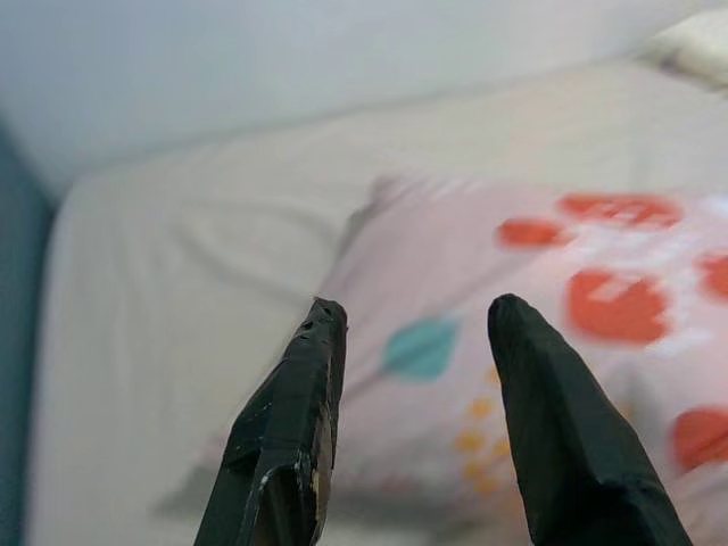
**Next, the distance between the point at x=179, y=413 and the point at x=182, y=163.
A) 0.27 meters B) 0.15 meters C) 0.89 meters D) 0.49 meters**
D)

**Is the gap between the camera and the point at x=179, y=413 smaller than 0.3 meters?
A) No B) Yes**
A)

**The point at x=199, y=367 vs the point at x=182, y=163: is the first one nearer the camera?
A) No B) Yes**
B)

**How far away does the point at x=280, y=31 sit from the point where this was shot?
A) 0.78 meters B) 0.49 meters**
A)

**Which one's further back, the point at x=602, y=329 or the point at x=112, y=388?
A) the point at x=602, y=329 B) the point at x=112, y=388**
B)

